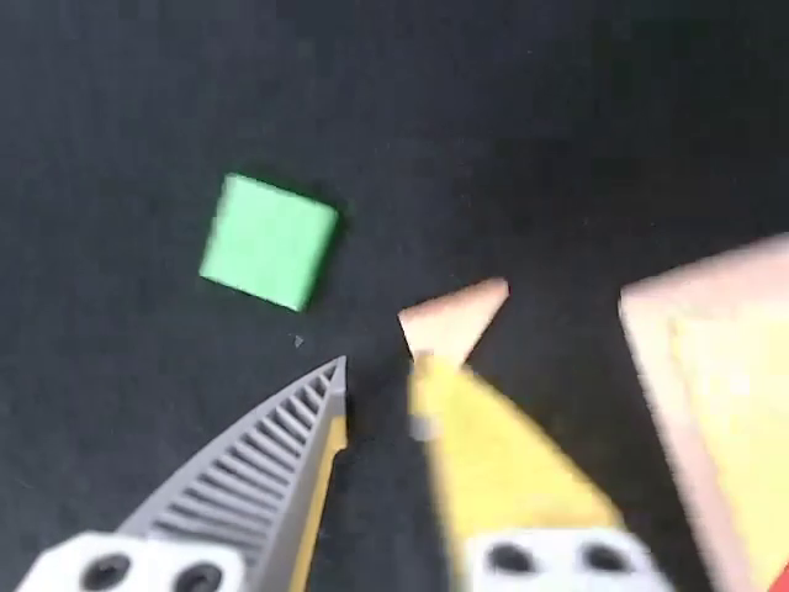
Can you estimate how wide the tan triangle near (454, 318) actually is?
0.8 inches.
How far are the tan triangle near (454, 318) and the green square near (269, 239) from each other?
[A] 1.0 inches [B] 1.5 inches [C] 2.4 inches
C
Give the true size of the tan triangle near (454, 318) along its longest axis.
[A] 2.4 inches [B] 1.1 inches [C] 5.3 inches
B
